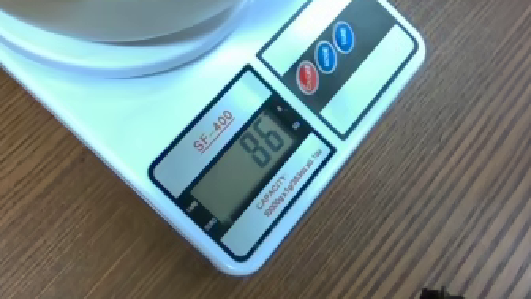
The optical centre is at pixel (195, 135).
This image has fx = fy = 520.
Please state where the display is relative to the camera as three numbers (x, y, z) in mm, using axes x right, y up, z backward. (23, -13, -221)
